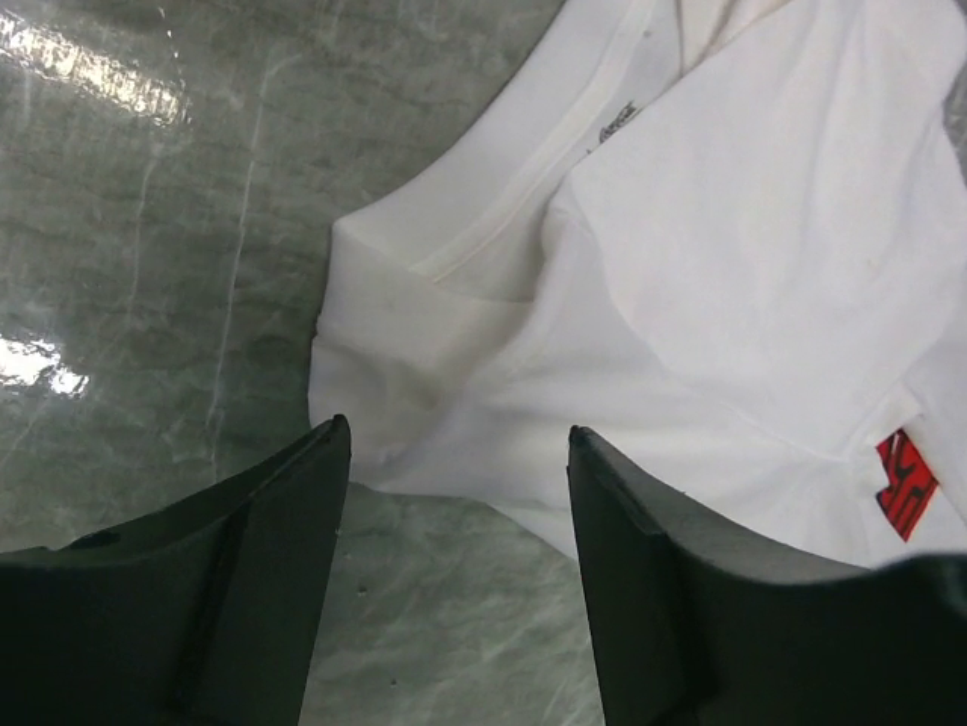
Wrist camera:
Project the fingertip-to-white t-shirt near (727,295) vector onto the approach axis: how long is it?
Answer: Approx. 97 millimetres
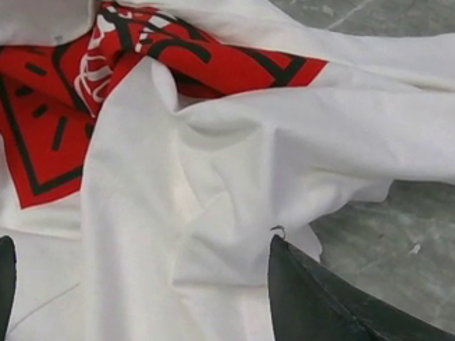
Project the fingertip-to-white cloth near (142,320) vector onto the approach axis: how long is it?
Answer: Approx. 65 millimetres
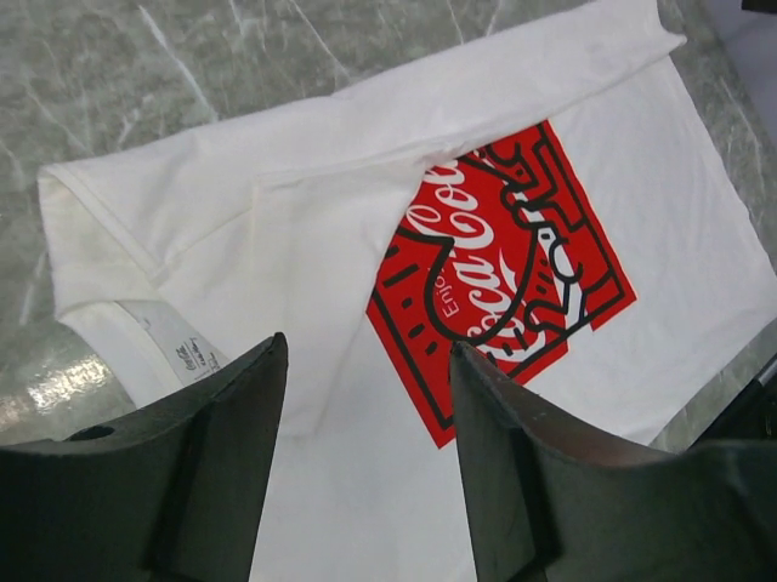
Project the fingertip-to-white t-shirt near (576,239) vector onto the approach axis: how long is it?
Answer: Approx. 242 millimetres
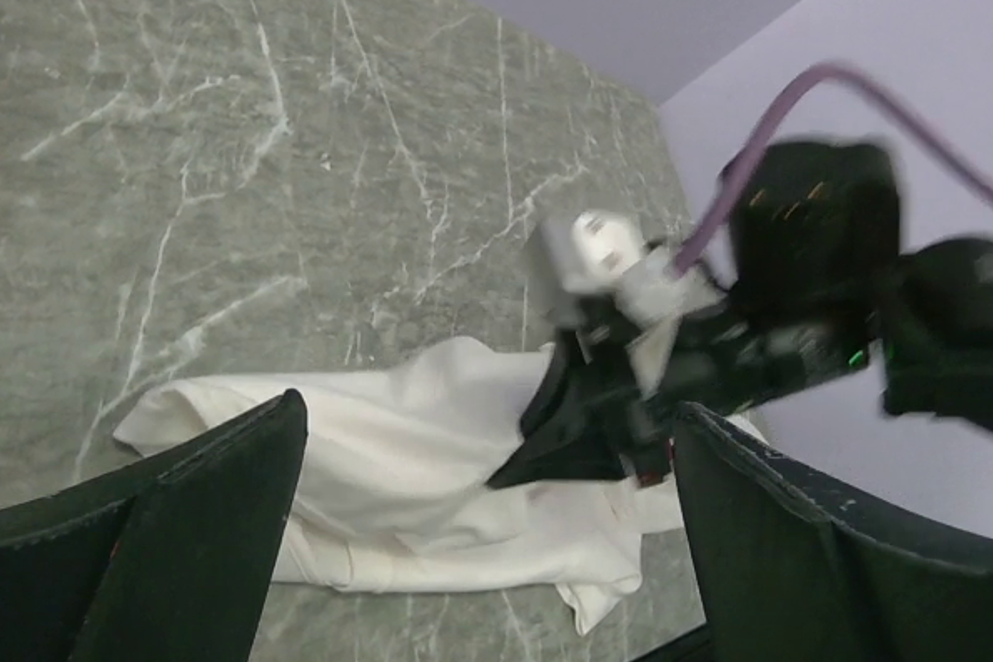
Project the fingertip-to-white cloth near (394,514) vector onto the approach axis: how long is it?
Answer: Approx. 70 millimetres
